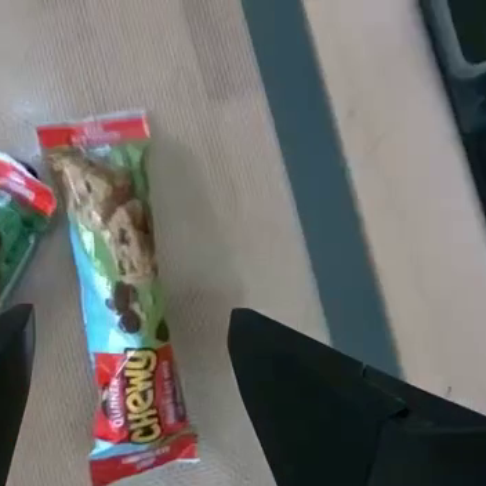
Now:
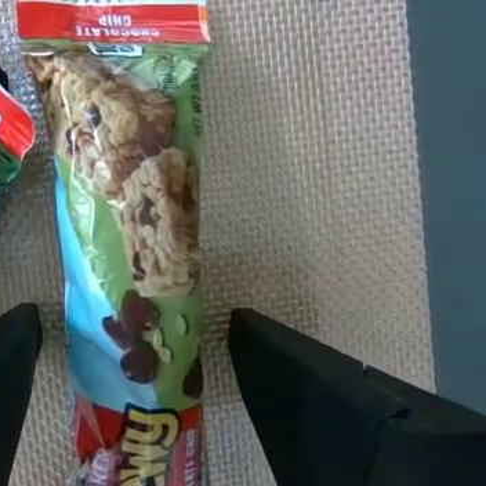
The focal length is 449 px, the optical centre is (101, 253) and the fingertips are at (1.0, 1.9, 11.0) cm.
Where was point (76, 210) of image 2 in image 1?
[83, 240]
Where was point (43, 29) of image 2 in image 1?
[53, 141]
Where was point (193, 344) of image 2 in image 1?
[158, 308]
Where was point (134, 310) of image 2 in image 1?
[122, 292]
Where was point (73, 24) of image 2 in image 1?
[70, 136]
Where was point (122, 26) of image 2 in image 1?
[98, 134]
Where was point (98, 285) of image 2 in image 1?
[100, 280]
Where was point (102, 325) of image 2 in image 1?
[105, 303]
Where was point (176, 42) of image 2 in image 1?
[130, 140]
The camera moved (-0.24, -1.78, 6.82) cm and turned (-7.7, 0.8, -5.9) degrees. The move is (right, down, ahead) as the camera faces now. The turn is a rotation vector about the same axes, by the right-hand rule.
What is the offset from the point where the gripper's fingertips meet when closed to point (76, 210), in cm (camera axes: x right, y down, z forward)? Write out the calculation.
Same point in image 1: (83, 240)
Lens distortion: small
With the camera's turn undone = (83, 240) rotated by (7.7, -0.8, 5.9) degrees = (81, 177)
Shift in y = 177 − 210 = -33 px
Pixels from centre = 177 − 253 = -76 px
Depth = (focal length × move down − pixels from centre × move ahead) ÷ shift = (449 × (-1.78) − (-76) × 6.82) ÷ (-33) = (-799.22 − (-518.32)) ÷ (-33) = -280.9 ÷ (-33) = 8.5 cm
Right of the camera = (x − centre x) × depth ÷ focal length = (76 − 101) × 8.5 ÷ 449 = -0.5 cm
Down from the camera = (y − centre y) × depth ÷ focal length = (210 − 253) × 8.5 ÷ 449 = -0.8 cm
From the fingertips = (right, down, depth) − fingertips = (-0.5, -0.8, 8.5) − (1.0, 1.9, 11.0) = (-1.5, -2.7, -2.5) cm
Between the fingers? no
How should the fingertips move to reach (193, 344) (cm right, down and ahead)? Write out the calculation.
Same point in image 1: (158, 308)
Lens distortion: small
With the camera's turn undone = (158, 308) rotated by (7.7, -0.8, 5.9) degrees = (148, 253)
Shift in y = 253 − 344 = -91 px
Pixels from centre = 253 − 253 = 0 px
Depth = (focal length × move down − pixels from centre × move ahead) ÷ shift = (449 × (-1.78) − 0 × 6.82) ÷ (-91) = (-799.22 − 0) ÷ (-91) = -799.22 ÷ (-91) = 8.8 cm
Right of the camera = (x − centre x) × depth ÷ focal length = (193 − 101) × 8.8 ÷ 449 = 1.8 cm
Down from the camera = (y − centre y) × depth ÷ focal length = (344 − 253) × 8.8 ÷ 449 = 1.8 cm
From the fingertips = (right, down, depth) − fingertips = (1.8, 1.8, 8.8) − (1.0, 1.9, 11.0) = (0.8, -0.1, -2.2) cm
Between the fingers? yes
